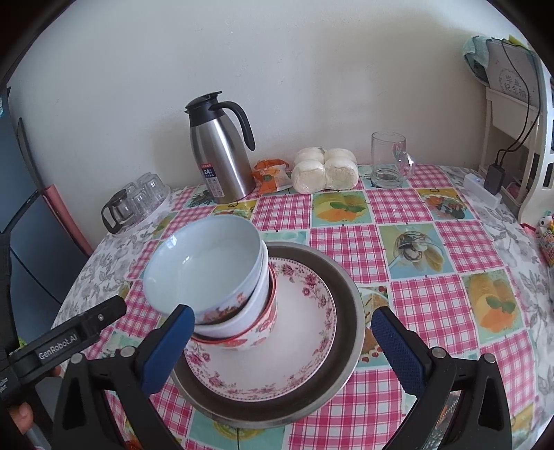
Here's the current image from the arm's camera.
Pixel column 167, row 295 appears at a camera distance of 16.8 centimetres.
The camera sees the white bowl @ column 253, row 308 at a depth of 16.0 centimetres.
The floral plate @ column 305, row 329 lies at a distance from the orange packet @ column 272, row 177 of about 36.8 centimetres.
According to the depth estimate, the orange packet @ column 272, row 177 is 48.6 centimetres from the camera.
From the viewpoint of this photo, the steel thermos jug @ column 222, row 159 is 45.0 centimetres away.
